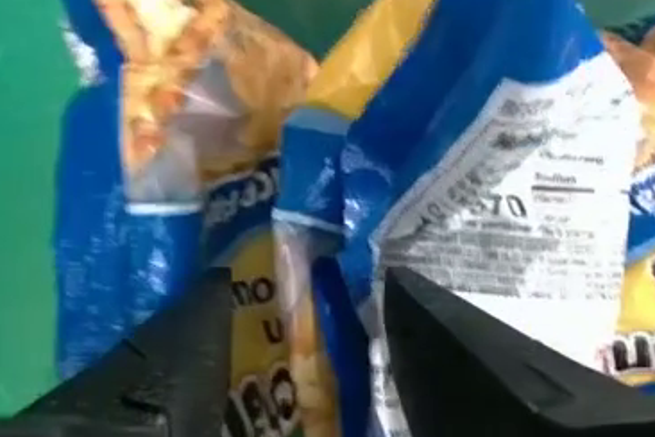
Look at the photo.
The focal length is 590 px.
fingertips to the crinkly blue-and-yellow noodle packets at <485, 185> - 4 cm
